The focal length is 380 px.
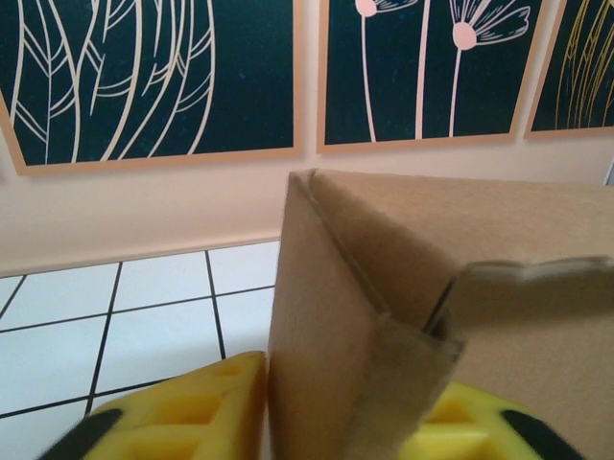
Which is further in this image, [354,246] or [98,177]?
[98,177]

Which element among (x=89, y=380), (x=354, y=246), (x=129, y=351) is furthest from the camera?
(x=129, y=351)

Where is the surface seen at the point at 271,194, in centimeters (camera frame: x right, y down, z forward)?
(-4.5, -5.2, 51.4)

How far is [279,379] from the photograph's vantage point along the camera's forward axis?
0.087 metres

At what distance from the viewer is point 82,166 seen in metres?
0.432

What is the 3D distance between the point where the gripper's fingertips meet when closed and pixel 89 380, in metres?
0.276

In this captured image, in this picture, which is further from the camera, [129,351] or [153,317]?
[153,317]

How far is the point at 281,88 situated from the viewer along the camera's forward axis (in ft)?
1.509

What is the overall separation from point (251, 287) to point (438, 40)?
15.61 inches

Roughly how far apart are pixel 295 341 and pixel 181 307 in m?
0.326

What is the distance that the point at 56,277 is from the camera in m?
0.418

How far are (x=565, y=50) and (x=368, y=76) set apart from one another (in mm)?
318

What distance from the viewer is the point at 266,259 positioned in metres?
0.459

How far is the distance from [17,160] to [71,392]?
0.273m

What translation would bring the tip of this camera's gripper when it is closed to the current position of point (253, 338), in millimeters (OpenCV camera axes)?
(-47, 61, 246)

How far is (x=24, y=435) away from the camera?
254mm

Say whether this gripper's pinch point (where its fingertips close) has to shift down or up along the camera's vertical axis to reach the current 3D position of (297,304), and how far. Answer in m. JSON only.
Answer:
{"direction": "up", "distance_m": 0.019}

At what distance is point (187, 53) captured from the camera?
41.4 centimetres

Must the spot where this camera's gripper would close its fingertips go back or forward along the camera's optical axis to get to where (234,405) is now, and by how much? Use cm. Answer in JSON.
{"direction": "back", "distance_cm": 2.8}

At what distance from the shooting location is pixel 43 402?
0.276 metres

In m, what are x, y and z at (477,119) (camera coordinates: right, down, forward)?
(0.256, -0.168, 0.560)

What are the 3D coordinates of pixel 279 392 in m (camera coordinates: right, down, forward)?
(-0.006, 0.037, 0.088)

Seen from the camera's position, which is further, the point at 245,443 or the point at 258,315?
the point at 258,315

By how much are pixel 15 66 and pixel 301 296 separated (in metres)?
0.452

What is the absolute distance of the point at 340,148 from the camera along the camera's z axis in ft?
1.692

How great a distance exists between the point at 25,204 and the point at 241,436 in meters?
0.487

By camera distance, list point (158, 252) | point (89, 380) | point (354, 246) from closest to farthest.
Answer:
point (354, 246) < point (89, 380) < point (158, 252)
